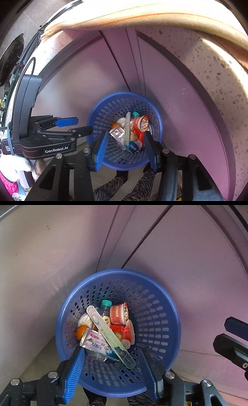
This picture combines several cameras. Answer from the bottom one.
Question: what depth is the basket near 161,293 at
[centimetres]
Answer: roughly 25.5 centimetres

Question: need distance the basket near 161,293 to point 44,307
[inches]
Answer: roughly 8.7 inches

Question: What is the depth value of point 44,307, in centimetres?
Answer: roughly 19.9 centimetres

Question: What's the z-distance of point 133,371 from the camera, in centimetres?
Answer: roughly 28.2 centimetres

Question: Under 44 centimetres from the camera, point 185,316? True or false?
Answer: true

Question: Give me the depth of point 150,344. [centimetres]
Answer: roughly 32.2 centimetres

